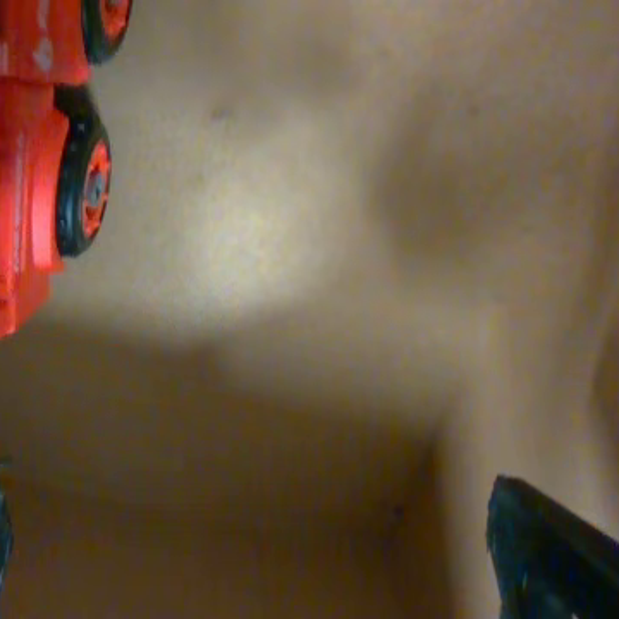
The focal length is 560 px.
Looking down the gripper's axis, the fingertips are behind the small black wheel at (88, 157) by 5.1 centimetres.
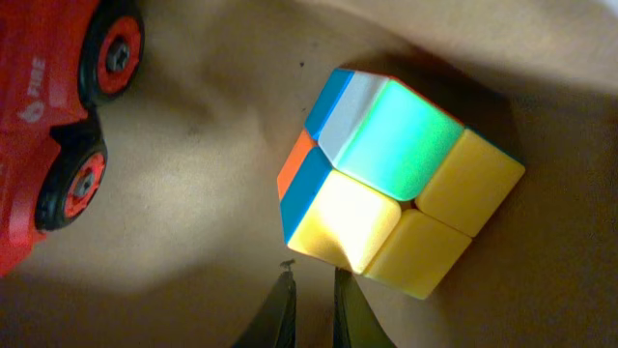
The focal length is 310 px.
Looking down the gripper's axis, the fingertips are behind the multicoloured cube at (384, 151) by 0.8 centimetres.
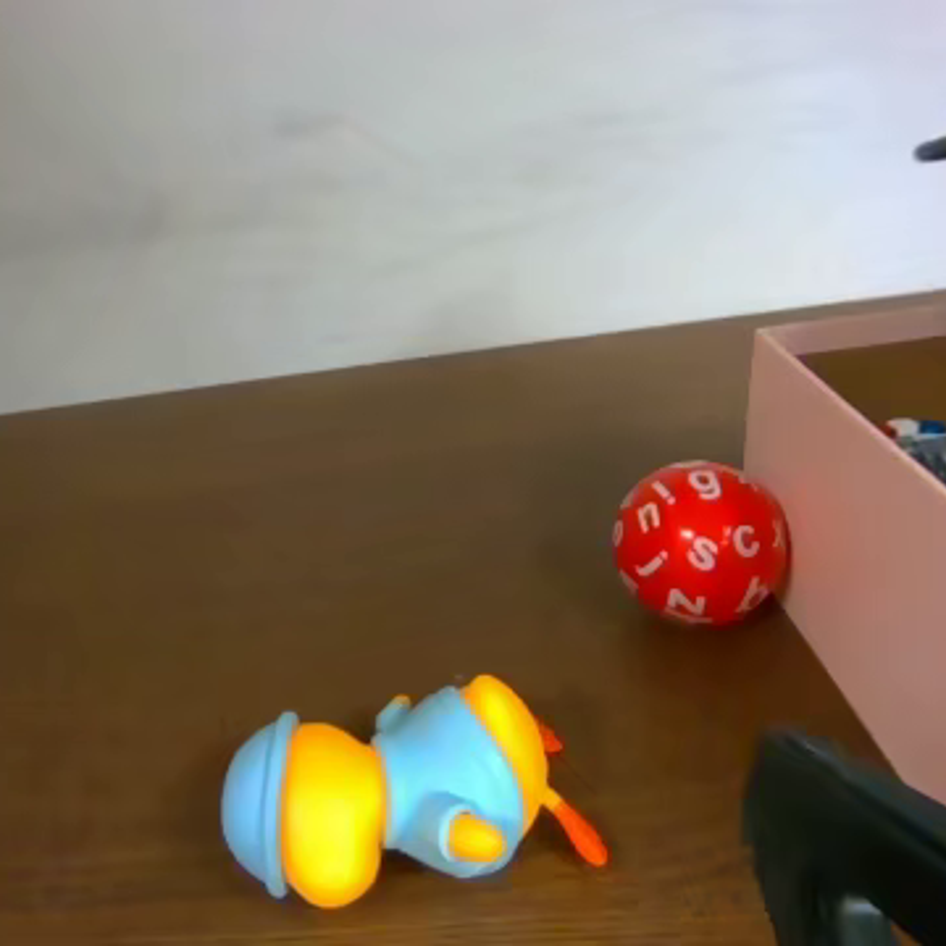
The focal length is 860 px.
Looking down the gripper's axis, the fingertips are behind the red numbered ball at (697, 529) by 20.6 centimetres.
